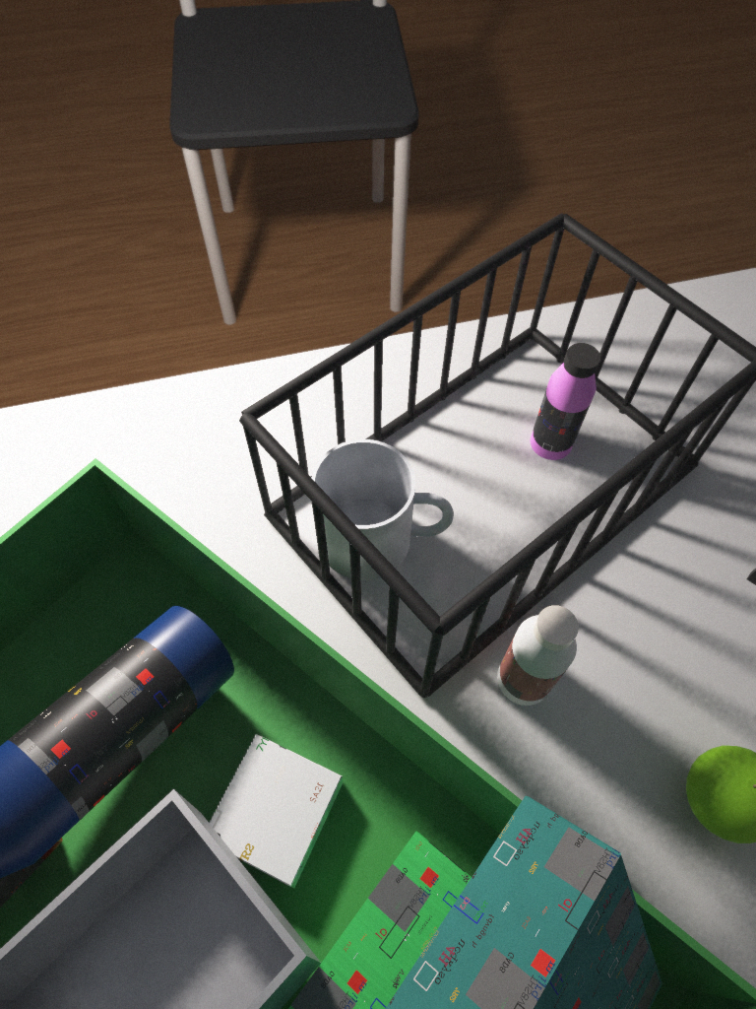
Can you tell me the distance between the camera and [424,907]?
0.499 meters

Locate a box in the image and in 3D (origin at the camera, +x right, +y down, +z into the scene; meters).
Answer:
(276,809), at (-0.078, 0.233, 0.560)

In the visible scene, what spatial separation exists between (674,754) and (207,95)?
130.2 centimetres

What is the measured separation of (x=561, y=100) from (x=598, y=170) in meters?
0.316

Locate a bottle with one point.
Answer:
[566,402]

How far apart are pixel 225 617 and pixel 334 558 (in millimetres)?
112

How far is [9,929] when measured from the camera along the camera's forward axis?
1.782ft

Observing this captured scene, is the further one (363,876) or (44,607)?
(44,607)

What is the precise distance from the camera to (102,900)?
1.667 feet

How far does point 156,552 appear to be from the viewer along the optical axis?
2.290 feet

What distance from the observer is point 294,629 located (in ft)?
1.788

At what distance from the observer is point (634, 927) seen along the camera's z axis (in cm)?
38.8

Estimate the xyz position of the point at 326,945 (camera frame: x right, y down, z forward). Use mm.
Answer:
(-38, 324, 540)

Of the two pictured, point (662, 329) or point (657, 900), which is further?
point (662, 329)

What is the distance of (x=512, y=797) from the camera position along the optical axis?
0.482 m

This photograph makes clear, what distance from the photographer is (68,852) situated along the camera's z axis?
22.41 inches

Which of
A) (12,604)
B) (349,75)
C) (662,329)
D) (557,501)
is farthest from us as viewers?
(349,75)

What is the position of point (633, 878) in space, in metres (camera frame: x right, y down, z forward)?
(0.197, 0.289, 0.566)

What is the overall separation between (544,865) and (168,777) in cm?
35.5
